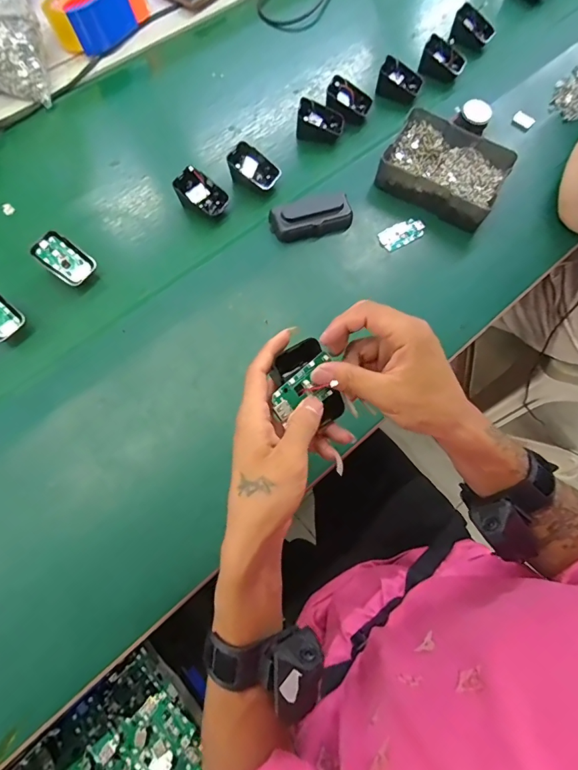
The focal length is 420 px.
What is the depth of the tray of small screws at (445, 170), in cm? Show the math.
Edges: (389, 144), (497, 197)
True size ≈ 16.7 cm
Apparent size = √((497 − 389)² + (197 − 144)²) = 120 px
Depth = focal length × true size ÷ apparent size = 420 × 16.7 ÷ 120 = 58.5 cm
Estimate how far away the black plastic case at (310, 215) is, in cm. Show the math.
Edges: (270, 227), (351, 208)
True size ≈ 11.1 cm
Apparent size = √((351 − 270)² + (227 − 208)²) = 83 px
Depth = focal length × true size ÷ apparent size = 420 × 11.1 ÷ 83 = 56.2 cm
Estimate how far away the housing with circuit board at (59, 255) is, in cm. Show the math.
Edges: (38, 240), (90, 278)
True size ≈ 8.0 cm
Apparent size = √((90 − 38)² + (278 − 240)²) = 64 px
Depth = focal length × true size ÷ apparent size = 420 × 8.0 ÷ 64 = 52.5 cm
